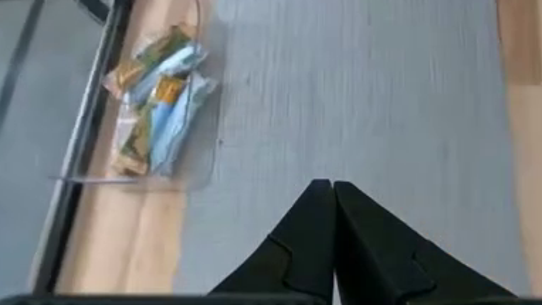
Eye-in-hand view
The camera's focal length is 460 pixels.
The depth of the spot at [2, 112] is 198.2 centimetres.
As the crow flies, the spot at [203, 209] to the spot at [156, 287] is 10.1 centimetres.
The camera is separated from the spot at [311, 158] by 51.6 centimetres.
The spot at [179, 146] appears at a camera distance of 57.0 centimetres.
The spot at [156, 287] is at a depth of 53.5 centimetres.
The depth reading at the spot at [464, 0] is 50.7 centimetres.
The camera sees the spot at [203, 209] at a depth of 54.3 centimetres.
